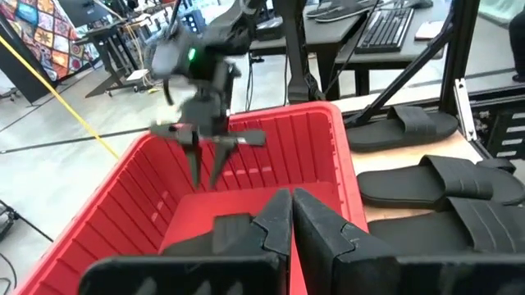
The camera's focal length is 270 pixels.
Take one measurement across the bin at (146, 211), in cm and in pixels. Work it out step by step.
Real size: about 43.7 cm
Edges: (70, 223), (350, 160)
Apparent size = sqrt((350 - 70)^2 + (223 - 160)^2) = 287 px
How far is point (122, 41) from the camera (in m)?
4.12
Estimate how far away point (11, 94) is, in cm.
515.8
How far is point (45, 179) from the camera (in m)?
2.65
